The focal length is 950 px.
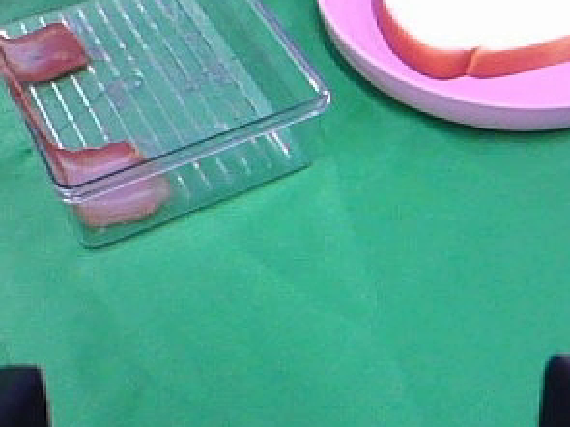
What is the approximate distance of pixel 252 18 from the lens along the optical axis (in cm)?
48.7

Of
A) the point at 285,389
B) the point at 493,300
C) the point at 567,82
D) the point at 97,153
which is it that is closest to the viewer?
the point at 285,389

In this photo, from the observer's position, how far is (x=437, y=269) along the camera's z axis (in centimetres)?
43.8

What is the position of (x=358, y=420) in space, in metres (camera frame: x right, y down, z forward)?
(0.030, 0.084, 0.391)

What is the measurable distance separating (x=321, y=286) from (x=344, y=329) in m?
0.02

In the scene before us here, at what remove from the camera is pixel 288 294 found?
0.43 metres

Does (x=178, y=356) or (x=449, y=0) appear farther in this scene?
(x=449, y=0)

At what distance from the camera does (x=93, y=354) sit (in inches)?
16.11

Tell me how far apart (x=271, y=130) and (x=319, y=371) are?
0.11m

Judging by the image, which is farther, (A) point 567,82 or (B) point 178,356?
(A) point 567,82

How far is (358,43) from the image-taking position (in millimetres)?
519

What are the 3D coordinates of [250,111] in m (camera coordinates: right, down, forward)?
(-0.018, -0.054, 0.498)

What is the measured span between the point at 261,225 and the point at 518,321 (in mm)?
125

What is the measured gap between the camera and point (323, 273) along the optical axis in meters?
0.44

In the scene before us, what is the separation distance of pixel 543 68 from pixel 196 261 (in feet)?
0.72

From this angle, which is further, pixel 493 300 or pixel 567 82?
pixel 567 82

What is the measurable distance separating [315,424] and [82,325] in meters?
0.11

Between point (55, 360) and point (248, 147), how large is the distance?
12.7 centimetres

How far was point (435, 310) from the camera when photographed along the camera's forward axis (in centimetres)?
42.4

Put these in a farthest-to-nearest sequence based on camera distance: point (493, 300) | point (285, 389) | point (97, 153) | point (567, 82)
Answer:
point (567, 82) > point (97, 153) > point (493, 300) > point (285, 389)

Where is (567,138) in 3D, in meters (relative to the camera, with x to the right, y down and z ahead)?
(0.145, -0.039, 0.489)

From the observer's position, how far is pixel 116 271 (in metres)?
0.44

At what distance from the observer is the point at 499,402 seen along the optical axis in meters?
0.40
